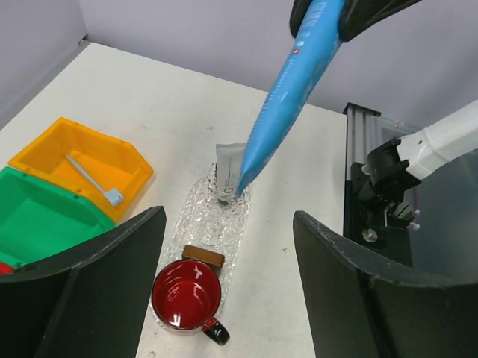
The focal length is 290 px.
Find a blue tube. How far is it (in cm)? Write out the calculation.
Pixel: (317, 42)
Edge pixels: (271, 88), (304, 103)
Apparent size = sqrt((304 - 271)**2 + (103 - 88)**2) = 36 px
Physical size ~ 2.0 cm
Distance = focal length * physical size / apparent size = 290 * 2.0 / 36 = 16.1 cm
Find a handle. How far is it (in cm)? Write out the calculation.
Pixel: (213, 328)
Edge pixels: (206, 322), (226, 342)
Apparent size = sqrt((226 - 206)**2 + (342 - 322)**2) = 28 px
Physical size ~ 3.6 cm
Distance = focal length * physical size / apparent size = 290 * 3.6 / 28 = 37.3 cm
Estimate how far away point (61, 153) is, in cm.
53.4
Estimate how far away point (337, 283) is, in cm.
8.3
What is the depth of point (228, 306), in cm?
45.5
